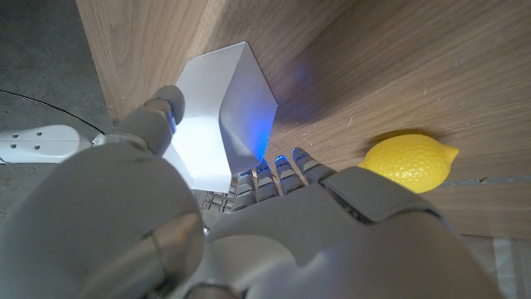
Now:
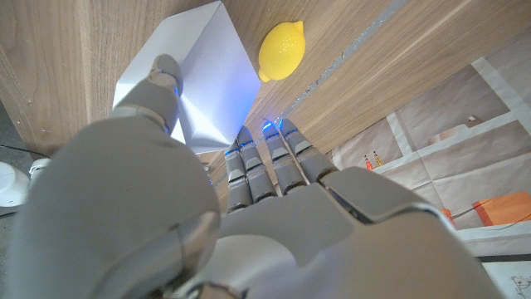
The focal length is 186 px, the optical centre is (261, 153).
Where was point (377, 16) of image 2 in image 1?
out of view
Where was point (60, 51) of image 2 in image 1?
[159, 76]
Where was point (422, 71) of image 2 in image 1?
out of view
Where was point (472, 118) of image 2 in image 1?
out of view
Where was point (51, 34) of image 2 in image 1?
[157, 63]
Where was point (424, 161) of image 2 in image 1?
out of view
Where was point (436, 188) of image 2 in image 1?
out of view
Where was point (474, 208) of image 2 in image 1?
out of view
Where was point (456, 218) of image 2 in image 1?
out of view
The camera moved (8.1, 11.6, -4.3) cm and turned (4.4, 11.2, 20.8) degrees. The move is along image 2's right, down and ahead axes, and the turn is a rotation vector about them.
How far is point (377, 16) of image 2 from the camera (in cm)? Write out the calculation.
Same point in image 1: out of view, so can't triangulate
Estimated depth ≈ 27.9 cm
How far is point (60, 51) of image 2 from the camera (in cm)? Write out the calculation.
Same point in image 1: (159, 76)
Lens distortion: small, but non-square pixels can throw off triangulation
Estimated depth ≈ 25.8 cm
